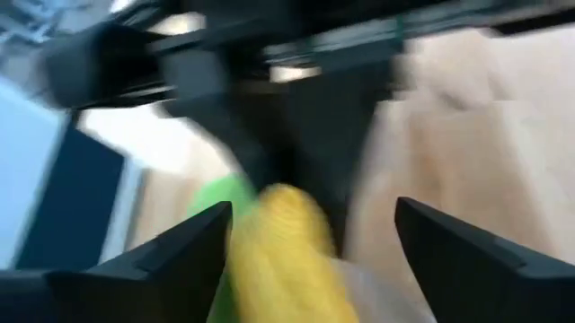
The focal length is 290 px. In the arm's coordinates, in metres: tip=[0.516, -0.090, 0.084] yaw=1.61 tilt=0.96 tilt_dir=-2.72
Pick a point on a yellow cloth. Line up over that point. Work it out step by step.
Yellow cloth: at (296, 270)
Spot straight below the gripper: (319, 216)
Error right in the picture ≈ -0.004 m
Error up in the picture ≈ -0.021 m
Picture right, in the arm's axes = (cos(yaw), sin(yaw)) = (cos(1.61), sin(1.61)) = (-0.039, 0.999)
Picture up, in the arm's axes = (-sin(yaw), cos(yaw)) = (-0.999, -0.039)
Move = error right · picture right + error up · picture up = -0.004 · (-0.039, 0.999) + (-0.021) · (-0.999, -0.039) = (0.021, -0.003) m
New position = tip + move = (0.516, -0.090) + (0.021, -0.003) = (0.537, -0.093) m
Length of the move = √(0.021² + (-0.003)²) = 0.021 m
Already lined up (within 0.02 m)? 0.021 ≥ 0.02, so no
